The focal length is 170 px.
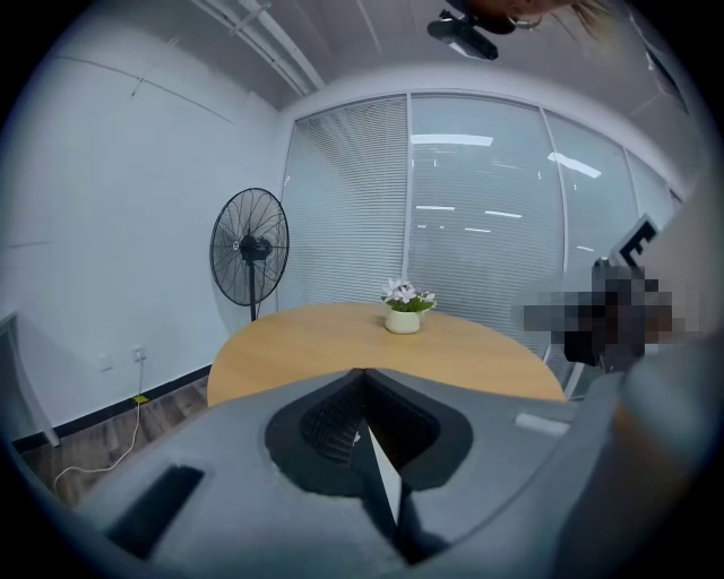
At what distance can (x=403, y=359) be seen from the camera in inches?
16.26

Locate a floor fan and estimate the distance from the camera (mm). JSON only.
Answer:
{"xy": [249, 249], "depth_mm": 1019}

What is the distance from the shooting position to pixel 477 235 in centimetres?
94.0

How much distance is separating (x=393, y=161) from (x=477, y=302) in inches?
44.79

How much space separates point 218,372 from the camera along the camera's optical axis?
0.862 ft

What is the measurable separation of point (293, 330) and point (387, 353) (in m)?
0.312

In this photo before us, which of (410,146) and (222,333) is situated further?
(222,333)

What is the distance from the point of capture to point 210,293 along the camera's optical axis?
42.94 inches

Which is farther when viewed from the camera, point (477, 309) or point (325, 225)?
point (325, 225)

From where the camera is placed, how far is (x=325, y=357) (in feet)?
1.289

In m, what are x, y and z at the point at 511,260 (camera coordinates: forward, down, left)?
(0.881, -0.153, -0.956)

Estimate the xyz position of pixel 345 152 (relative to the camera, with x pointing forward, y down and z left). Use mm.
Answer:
(1166, -1067, 135)

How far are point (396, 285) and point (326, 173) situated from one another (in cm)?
117.7

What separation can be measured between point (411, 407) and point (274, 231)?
4.357 ft

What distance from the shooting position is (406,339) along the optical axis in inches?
21.10

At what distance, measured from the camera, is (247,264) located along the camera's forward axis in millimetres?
1054

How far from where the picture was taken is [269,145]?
4.213 feet

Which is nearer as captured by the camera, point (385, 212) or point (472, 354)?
point (472, 354)
